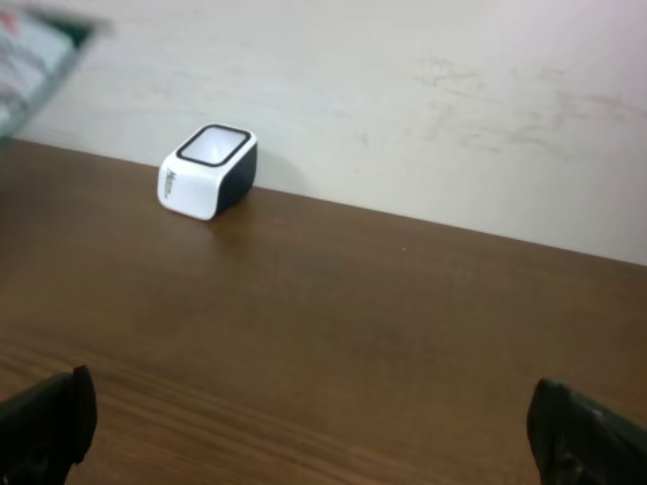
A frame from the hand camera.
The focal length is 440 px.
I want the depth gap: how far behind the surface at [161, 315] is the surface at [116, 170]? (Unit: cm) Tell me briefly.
Depth difference is 27.4 cm.
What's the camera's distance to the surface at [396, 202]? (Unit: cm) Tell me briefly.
Roughly 63.0 cm.
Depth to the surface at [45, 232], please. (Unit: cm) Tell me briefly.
It's about 47.2 cm away.
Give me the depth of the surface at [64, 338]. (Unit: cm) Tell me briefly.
The depth is 33.7 cm.
